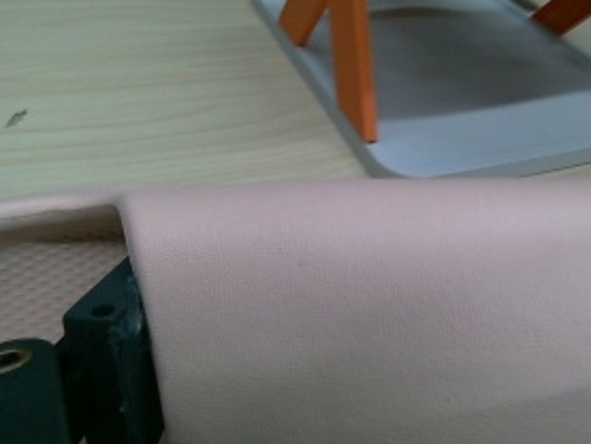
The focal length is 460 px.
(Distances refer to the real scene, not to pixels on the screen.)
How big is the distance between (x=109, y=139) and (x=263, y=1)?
186 mm

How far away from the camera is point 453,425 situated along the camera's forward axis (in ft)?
0.221

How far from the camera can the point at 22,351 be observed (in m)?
0.069

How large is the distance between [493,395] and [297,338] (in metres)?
0.031

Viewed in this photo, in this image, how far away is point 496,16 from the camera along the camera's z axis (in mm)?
394

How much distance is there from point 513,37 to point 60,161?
34.1 cm

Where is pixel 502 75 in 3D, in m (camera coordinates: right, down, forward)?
(0.146, -0.103, 0.313)

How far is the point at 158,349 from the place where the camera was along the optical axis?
0.071 meters

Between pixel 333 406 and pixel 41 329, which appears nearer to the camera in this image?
pixel 333 406

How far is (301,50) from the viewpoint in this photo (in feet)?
1.000

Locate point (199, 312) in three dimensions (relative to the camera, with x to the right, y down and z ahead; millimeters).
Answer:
(-14, 14, 72)

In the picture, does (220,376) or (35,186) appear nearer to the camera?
(220,376)

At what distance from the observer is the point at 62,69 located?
286 mm

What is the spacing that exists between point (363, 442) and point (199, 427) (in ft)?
0.079

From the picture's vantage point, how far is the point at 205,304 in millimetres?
72

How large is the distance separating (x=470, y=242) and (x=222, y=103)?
0.735 feet

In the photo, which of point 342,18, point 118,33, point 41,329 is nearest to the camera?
point 41,329

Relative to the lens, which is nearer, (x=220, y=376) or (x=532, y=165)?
(x=220, y=376)

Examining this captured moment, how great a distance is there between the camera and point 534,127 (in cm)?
26.8

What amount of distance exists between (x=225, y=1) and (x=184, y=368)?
0.372m

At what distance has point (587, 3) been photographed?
1.128 feet

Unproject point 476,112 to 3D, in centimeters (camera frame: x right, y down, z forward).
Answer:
(11.2, -6.8, 27.7)

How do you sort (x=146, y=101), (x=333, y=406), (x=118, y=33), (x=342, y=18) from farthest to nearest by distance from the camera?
(x=118, y=33), (x=146, y=101), (x=342, y=18), (x=333, y=406)
